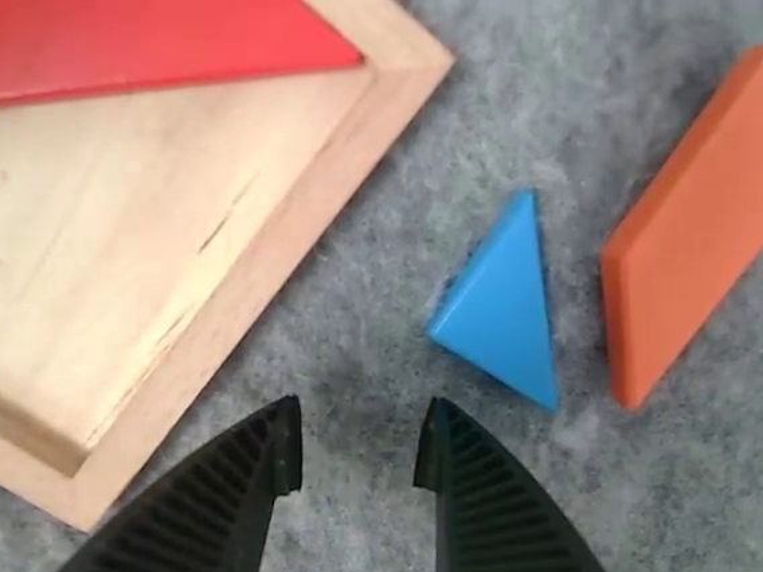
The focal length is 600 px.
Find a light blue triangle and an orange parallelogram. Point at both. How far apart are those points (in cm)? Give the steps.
Light blue triangle: pixel (504, 309), depth ≈ 12.2 cm
Orange parallelogram: pixel (688, 255), depth ≈ 12.1 cm
Difference across the image ≈ 3.8 cm
Depth difference = 12.2 - 12.1 = 0.1 cm
Total distance = √(difference across the image² + depth difference²) = √(3.8² + 0.1²) = 3.8 cm
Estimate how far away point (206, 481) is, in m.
0.098
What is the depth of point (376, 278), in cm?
12.8
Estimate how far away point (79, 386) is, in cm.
12.8
